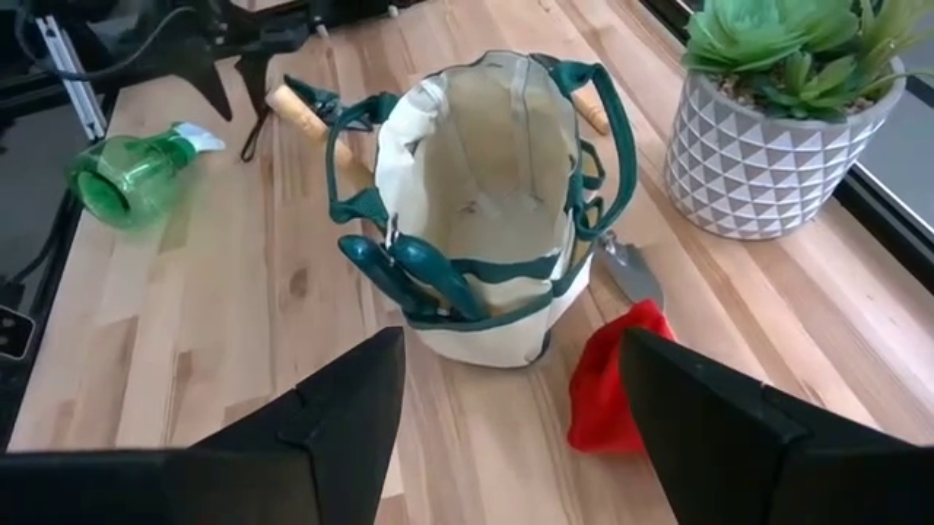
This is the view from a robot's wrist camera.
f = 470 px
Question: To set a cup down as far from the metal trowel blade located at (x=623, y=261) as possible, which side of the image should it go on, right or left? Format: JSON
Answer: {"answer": "left"}

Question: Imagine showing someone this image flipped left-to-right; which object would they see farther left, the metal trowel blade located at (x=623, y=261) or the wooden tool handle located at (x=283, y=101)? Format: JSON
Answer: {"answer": "the metal trowel blade"}

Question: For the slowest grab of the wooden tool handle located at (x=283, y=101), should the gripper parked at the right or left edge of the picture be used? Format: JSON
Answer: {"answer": "right"}

